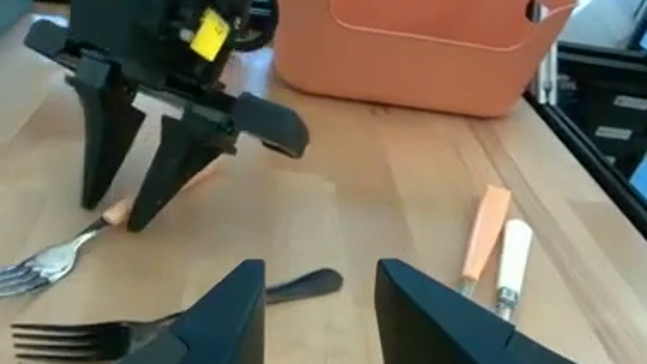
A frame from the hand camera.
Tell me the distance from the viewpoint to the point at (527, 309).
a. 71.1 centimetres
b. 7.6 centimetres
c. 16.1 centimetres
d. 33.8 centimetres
d.
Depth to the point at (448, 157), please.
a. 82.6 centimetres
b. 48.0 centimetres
b.
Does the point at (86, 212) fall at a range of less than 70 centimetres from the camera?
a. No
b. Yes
b.
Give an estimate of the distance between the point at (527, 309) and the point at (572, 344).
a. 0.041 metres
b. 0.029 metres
b.
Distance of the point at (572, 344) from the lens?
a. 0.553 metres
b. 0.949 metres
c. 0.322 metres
c.
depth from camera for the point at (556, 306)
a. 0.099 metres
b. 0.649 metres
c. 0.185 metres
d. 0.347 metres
d.
